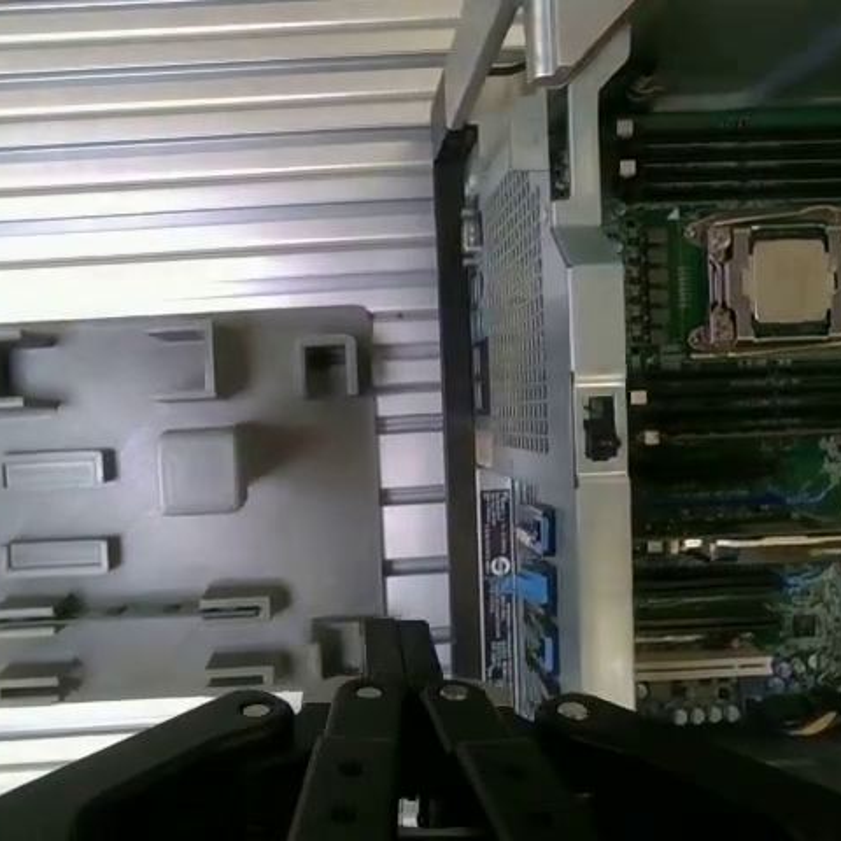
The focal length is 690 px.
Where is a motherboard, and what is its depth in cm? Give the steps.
Position in the image: (756, 223)
Endpoints: (754, 111), (763, 717)
Span in pixels = √((763 - 754)² + (717 - 111)²) = 606 px
Actual span ≈ 31.8 cm
Distance from the camera = focal length · actual span / span in pixels = 690 · 31.8 / 606 = 36.2 cm
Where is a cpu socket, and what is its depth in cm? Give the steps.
Position in the image: (784, 270)
Endpoints: (776, 214), (781, 352)
Span in pixels = √((781 - 776)² + (352 - 214)²) = 138 px
Actual span ≈ 7.2 cm
Distance from the camera = focal length · actual span / span in pixels = 690 · 7.2 / 138 = 36.0 cm
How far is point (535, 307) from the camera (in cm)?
24.6
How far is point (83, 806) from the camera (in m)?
0.077
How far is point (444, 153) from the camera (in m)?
0.350
